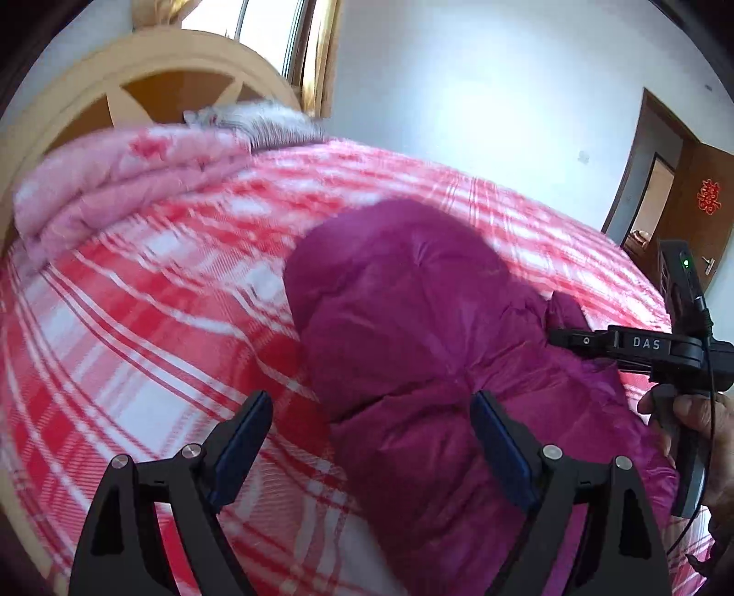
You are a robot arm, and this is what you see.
When the spot at pixel (329, 264) and the spot at pixel (396, 426) are compared by distance to the camera, the closer is the spot at pixel (396, 426).
The offset in depth of the spot at pixel (513, 212) relative to the spot at pixel (154, 328) is 49.1cm.
From the camera's viewpoint, the closer of the spot at pixel (419, 365) and the spot at pixel (377, 94) is the spot at pixel (419, 365).
In this image, the depth of the spot at pixel (381, 257) is roughly 14.9cm.
